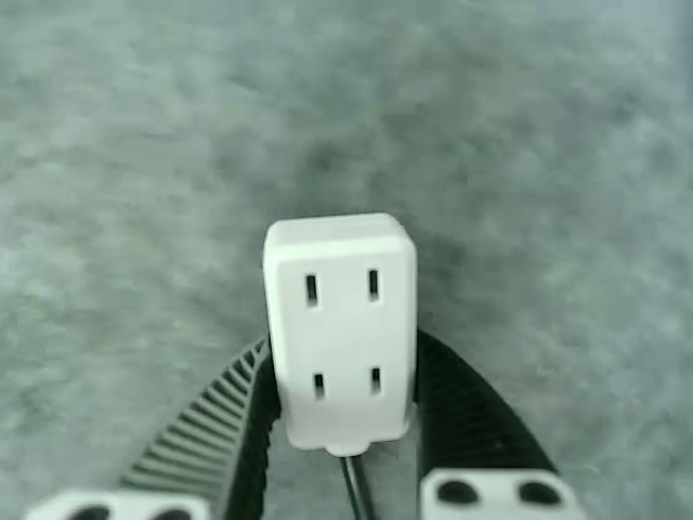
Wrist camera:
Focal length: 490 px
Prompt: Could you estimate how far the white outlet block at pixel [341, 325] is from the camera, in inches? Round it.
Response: 4 inches.

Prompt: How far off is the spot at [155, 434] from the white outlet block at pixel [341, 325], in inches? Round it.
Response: 2 inches.

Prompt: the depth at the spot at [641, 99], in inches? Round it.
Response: 5 inches.

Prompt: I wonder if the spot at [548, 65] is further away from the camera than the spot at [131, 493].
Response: Yep.

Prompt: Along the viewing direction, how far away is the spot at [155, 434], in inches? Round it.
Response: 5 inches.

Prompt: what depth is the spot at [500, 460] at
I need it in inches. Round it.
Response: 3 inches.

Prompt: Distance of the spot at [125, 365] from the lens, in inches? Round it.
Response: 5 inches.

